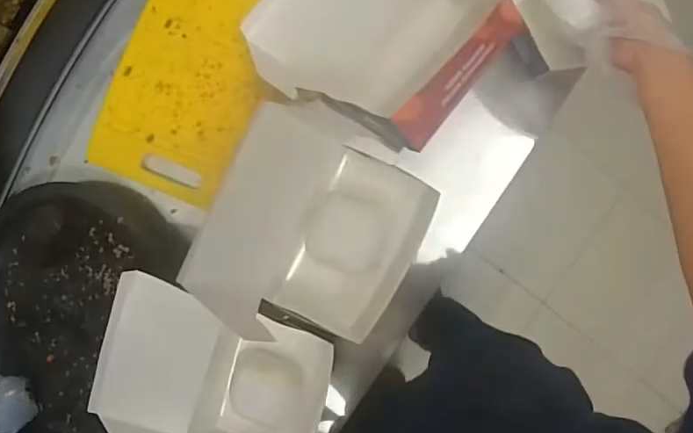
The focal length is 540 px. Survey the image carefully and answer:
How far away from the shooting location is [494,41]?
49.6cm

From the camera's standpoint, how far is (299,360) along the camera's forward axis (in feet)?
2.012

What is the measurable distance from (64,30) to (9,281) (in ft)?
1.095

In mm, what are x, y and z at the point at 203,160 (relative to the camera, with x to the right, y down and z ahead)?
(-167, -68, 613)

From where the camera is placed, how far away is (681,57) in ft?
1.264

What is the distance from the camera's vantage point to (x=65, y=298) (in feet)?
2.034

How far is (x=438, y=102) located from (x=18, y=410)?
61.5cm

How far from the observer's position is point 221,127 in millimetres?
607

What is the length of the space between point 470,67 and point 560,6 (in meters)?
0.133

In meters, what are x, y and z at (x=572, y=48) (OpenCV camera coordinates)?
(0.224, -0.179, 0.502)

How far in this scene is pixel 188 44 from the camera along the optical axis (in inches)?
23.90

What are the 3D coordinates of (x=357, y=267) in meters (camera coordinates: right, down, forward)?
(0.012, 0.057, 0.594)

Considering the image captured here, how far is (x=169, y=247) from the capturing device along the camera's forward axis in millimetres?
593

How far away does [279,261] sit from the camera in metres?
0.547

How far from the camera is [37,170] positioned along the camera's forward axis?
2.125ft
